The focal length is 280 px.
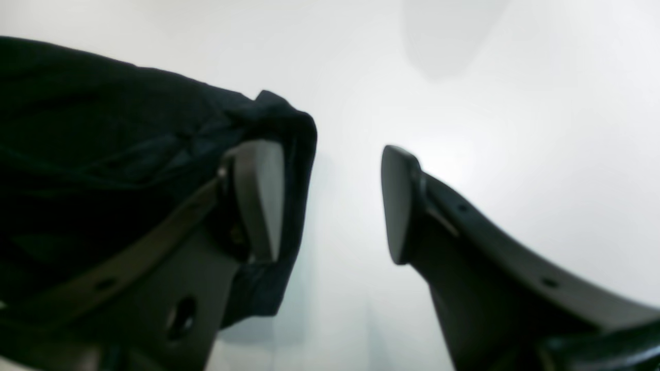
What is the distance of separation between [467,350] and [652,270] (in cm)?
34.2

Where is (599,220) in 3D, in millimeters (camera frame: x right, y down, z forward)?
(251, 33, 260)

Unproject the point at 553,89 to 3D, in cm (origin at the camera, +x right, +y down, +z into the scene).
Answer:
(22.1, -9.6, 27.7)

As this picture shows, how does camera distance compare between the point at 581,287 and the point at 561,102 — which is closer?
the point at 581,287

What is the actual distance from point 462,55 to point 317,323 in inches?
10.05

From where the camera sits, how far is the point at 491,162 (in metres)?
0.241

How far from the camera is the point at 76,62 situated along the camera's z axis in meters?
0.141

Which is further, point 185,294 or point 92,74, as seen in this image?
point 92,74

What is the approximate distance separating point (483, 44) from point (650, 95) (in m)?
0.232

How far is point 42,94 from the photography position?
134 millimetres

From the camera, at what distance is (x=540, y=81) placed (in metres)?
0.275

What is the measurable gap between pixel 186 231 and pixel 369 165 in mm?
158

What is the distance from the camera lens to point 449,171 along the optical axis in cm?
22.8

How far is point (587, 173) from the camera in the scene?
0.879ft

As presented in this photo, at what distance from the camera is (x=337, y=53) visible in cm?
22.4

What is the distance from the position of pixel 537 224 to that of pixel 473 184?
0.070 m

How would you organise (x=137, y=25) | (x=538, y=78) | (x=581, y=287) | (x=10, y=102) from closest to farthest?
(x=581, y=287) → (x=10, y=102) → (x=137, y=25) → (x=538, y=78)

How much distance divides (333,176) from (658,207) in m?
0.346

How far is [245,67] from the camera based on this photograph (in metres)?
0.203

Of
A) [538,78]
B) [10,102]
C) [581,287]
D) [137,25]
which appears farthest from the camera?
[538,78]

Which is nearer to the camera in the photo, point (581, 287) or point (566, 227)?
point (581, 287)

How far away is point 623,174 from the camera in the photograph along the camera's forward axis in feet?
0.919

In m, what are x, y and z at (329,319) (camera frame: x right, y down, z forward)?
(-0.001, 0.087, 0.183)
